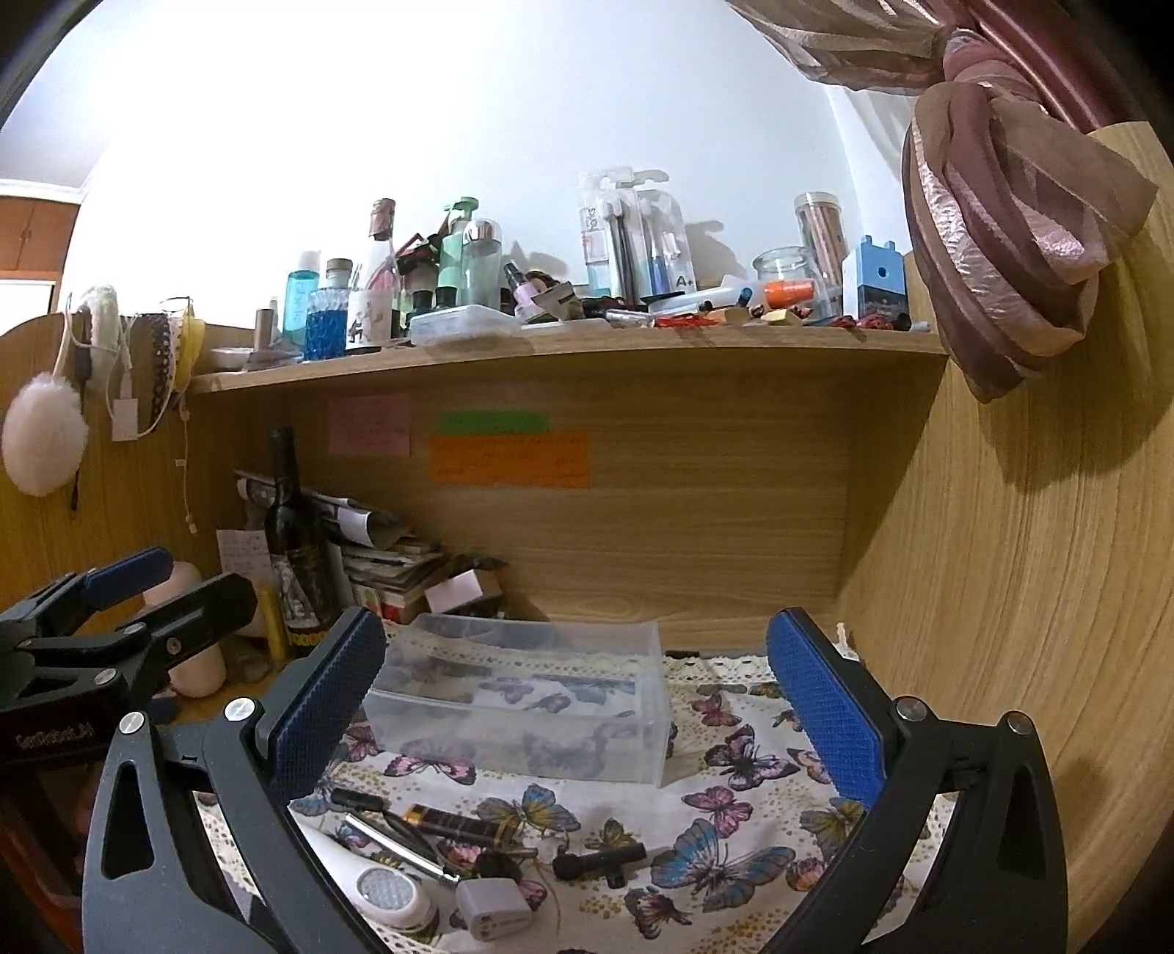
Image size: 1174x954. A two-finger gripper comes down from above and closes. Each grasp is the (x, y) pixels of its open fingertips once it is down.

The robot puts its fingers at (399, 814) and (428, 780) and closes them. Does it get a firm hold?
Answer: No

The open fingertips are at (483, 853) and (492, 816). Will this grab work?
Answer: Yes

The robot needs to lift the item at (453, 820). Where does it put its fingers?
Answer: [[448, 851], [469, 809]]

